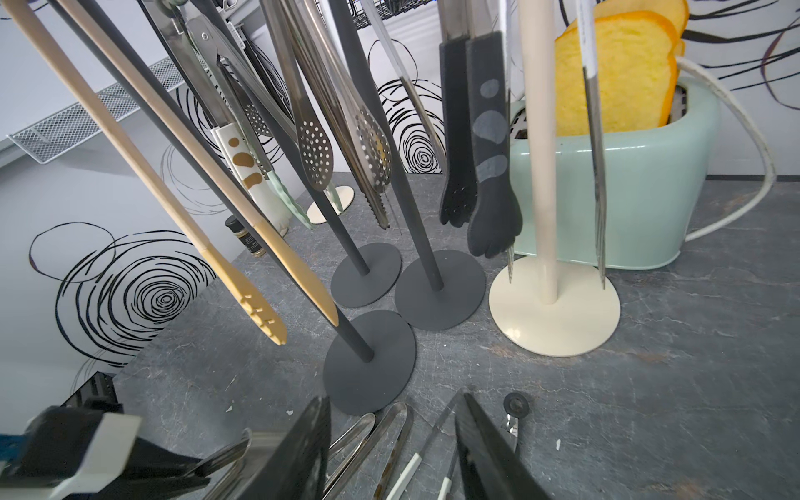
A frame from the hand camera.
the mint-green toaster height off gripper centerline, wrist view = 43 mm up
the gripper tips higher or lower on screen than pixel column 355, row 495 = higher
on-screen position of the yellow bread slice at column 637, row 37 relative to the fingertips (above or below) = above
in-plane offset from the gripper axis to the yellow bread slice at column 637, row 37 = 203 mm to the right / 131 mm up
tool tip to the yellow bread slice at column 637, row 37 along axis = 220 mm
